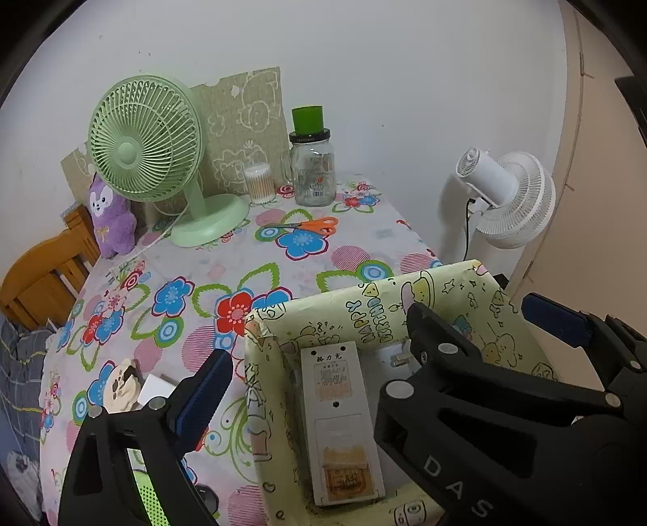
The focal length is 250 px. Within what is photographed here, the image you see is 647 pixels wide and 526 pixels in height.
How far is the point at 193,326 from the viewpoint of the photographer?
0.911ft

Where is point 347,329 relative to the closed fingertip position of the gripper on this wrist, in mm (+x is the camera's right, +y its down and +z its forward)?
(17, 1, 59)

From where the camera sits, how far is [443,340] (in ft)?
0.272

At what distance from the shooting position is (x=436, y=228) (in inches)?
29.77

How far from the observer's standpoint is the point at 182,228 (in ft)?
1.356

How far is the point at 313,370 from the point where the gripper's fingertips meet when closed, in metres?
0.052

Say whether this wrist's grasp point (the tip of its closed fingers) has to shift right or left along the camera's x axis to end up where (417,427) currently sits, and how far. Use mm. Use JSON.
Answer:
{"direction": "right", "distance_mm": 21}

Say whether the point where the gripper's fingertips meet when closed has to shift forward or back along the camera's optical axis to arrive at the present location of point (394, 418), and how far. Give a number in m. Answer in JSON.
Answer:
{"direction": "back", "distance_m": 0.076}

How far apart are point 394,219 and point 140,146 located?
411 millimetres

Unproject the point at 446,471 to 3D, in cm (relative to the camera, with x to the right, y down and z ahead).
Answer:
(2.7, 4.3, 3.9)

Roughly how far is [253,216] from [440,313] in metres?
0.371

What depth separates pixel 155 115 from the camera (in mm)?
202

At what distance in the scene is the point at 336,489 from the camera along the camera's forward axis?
11.1 centimetres

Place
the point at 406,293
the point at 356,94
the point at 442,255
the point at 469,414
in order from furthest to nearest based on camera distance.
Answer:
the point at 442,255 > the point at 356,94 > the point at 406,293 > the point at 469,414

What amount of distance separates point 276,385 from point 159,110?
0.338 m

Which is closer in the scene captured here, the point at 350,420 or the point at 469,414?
the point at 469,414

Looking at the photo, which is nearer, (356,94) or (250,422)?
(250,422)

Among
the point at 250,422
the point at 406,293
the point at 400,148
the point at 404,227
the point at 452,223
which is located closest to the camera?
the point at 250,422

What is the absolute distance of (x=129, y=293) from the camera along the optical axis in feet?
1.083

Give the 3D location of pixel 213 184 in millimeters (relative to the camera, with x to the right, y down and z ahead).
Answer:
(-259, -225, 498)

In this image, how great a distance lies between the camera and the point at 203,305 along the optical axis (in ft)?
0.988

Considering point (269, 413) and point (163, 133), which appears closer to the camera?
point (269, 413)

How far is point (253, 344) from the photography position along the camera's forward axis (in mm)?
147

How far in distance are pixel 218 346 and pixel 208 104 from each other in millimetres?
468

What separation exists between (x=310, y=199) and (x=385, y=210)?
5.37 inches

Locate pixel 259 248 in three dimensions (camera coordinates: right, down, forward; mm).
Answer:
(-104, -53, 375)

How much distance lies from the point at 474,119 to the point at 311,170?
21.08 inches
